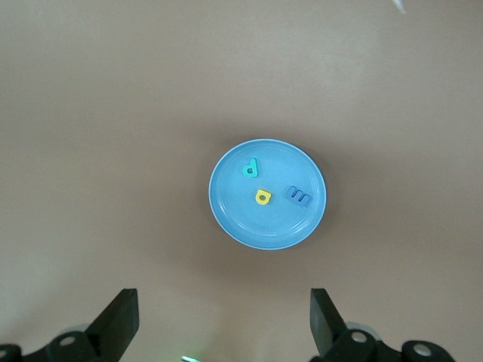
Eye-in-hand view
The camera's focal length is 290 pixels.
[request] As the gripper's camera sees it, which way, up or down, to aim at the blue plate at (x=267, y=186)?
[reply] up
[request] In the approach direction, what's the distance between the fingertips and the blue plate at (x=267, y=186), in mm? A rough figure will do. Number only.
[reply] 344
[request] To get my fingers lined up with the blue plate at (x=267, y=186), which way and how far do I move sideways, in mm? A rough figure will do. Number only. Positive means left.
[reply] -51
